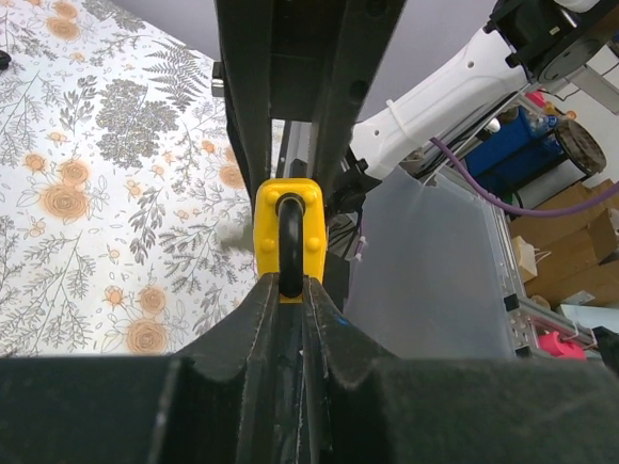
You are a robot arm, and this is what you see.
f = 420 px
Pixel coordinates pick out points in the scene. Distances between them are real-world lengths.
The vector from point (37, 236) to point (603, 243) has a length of 215.3cm.
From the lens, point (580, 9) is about 36.5cm away.
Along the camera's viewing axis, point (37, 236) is 40.3cm out.
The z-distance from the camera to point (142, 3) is 66.3cm.
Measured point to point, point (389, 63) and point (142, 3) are 42.6cm apart.
